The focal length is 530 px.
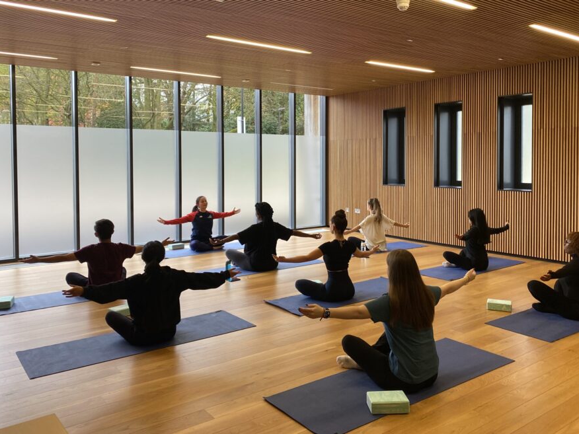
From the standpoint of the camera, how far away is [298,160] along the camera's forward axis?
443 inches

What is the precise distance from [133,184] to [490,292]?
19.9 feet

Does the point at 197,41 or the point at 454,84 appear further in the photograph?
the point at 454,84

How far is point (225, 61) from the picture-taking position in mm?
7470

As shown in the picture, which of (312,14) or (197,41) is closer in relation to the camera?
(312,14)

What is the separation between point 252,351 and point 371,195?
6.99 metres

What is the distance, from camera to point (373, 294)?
575cm

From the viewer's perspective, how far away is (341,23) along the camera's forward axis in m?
5.45

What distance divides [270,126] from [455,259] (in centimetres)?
507

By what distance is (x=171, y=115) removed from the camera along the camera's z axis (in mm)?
9533

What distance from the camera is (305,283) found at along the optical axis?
5474 millimetres

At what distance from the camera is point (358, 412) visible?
302cm

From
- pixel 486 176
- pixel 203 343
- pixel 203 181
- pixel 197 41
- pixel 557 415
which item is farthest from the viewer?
pixel 203 181

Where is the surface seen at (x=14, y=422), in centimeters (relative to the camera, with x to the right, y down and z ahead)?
(-153, 115, 302)

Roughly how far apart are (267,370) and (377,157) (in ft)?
24.2

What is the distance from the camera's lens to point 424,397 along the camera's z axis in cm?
319

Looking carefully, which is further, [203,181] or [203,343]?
[203,181]

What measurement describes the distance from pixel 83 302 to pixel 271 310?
205 centimetres

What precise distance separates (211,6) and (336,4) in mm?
1136

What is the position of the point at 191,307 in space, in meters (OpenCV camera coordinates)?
(-0.98, 0.91, 5.38)

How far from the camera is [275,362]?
3.86 meters

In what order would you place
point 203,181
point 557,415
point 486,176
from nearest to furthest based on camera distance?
1. point 557,415
2. point 486,176
3. point 203,181

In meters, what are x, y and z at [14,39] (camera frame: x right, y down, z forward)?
(-3.19, -2.05, 6.27)
